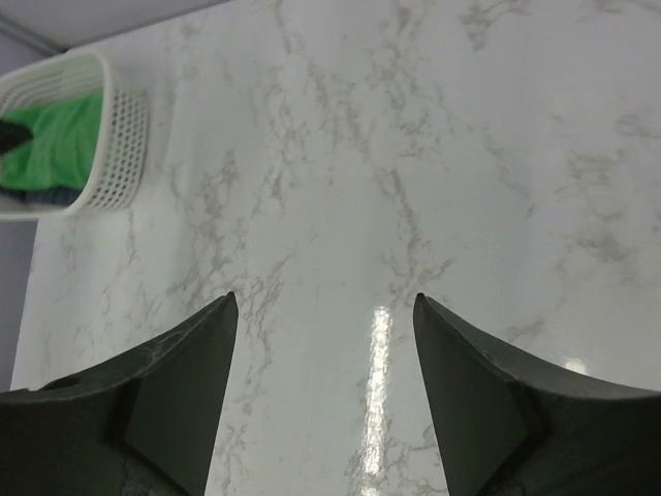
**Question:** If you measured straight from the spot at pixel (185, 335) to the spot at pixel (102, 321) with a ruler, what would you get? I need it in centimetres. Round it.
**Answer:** 59 cm

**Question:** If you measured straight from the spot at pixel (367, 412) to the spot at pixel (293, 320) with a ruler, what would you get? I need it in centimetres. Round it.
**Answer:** 12 cm

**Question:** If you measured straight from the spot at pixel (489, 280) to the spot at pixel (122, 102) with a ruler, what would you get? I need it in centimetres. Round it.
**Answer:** 52 cm

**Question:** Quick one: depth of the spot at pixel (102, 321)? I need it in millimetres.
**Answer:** 600 mm

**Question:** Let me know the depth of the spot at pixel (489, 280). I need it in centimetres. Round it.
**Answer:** 36 cm

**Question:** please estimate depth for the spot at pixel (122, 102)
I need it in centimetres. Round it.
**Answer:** 55 cm

